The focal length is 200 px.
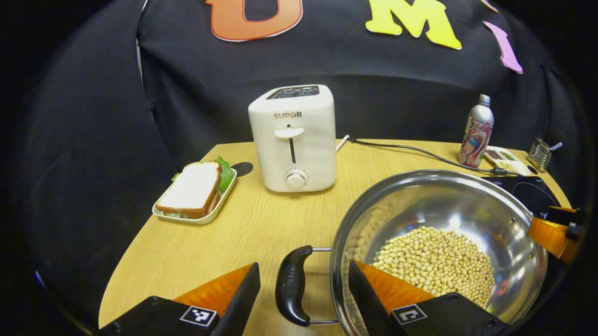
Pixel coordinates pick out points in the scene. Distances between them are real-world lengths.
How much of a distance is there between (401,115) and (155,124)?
2.451 ft

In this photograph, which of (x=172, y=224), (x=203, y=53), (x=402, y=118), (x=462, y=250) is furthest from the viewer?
(x=402, y=118)

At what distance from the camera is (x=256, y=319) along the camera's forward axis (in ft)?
0.437

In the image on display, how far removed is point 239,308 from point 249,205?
205mm

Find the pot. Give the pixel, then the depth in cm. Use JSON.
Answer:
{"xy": [468, 205], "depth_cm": 18.2}

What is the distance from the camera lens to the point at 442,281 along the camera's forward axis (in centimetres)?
13.2

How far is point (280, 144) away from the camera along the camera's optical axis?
0.248 meters

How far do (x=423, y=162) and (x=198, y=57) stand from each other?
25.57 inches

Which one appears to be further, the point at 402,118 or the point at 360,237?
the point at 402,118

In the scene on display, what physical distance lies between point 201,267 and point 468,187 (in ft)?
1.158

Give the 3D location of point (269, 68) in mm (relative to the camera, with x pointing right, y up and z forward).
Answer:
(-82, 308, 470)

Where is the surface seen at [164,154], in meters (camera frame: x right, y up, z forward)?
(-0.423, 0.059, 0.516)

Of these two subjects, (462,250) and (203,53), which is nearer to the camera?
(462,250)

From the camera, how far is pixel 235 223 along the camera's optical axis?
25.3 centimetres

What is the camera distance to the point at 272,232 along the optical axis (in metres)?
0.236

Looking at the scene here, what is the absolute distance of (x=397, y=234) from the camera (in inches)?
7.85

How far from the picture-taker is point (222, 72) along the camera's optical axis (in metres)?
0.462

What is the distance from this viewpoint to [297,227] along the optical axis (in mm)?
239
